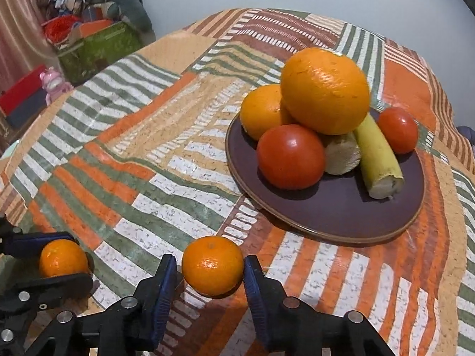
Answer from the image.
Q1. Out of the small orange at [213, 262] and the red tomato at [289, 150], which is bigger in real life?
A1. red tomato

Q2. in this photo, which way does the dark round plate at [337, 211] have to slide to end up at the small orange at [213, 262]: right or left?
A2. left

Q3. If the small orange at [213, 262] were picked up and set down at the red tomato at [289, 150], which way would it have moved across the image: left or right?
A3. right

